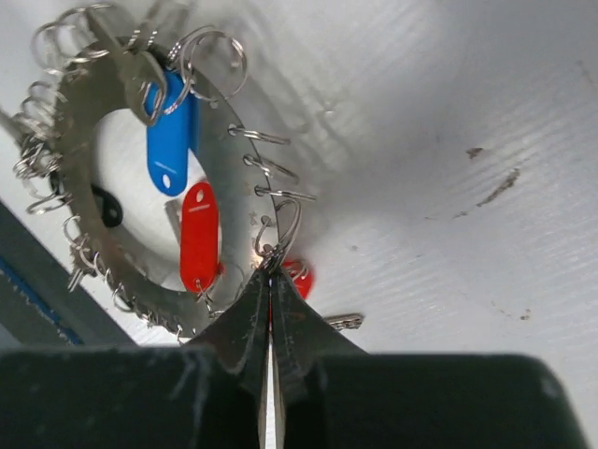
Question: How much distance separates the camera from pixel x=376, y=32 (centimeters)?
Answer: 13.4

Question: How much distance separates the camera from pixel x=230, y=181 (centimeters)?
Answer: 16.5

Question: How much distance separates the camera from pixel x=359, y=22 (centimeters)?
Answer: 13.5

